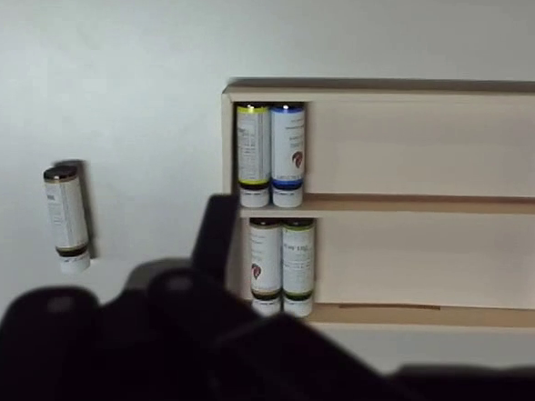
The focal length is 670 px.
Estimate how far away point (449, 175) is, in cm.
50.0
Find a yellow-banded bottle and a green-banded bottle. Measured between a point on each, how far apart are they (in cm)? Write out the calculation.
Yellow-banded bottle: at (254, 147), depth ~ 47.2 cm
Green-banded bottle: at (298, 262), depth ~ 50.1 cm
Offset in the image plane ~ 9.2 cm
Depth offset = 50.1 - 47.2 = 2.9 cm
Straight-line distance = sqrt(offset in the image plane**2 + depth offset**2) = sqrt(9.2**2 + 2.9**2) = 9.6 cm
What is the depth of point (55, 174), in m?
0.478
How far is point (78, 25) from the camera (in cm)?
46.5
